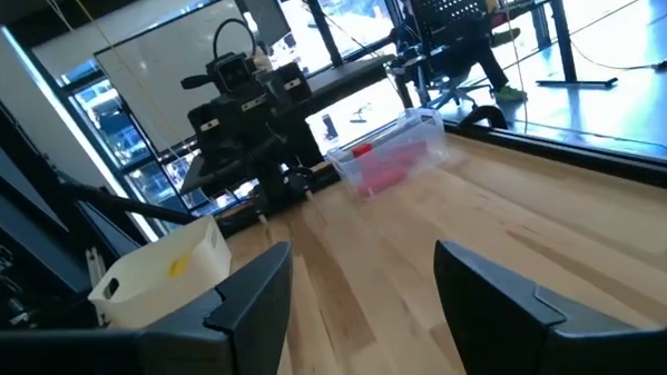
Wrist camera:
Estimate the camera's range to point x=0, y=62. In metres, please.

It's roughly 2.951 m from the lens.

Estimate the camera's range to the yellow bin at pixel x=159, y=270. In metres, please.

It's roughly 0.658 m from the lens.

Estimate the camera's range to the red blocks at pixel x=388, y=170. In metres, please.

It's roughly 0.612 m from the lens.

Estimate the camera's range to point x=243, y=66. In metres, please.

It's roughly 0.576 m from the lens.

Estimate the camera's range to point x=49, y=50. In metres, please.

It's roughly 3.032 m from the lens.

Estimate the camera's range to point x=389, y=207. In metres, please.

It's roughly 0.574 m from the lens.

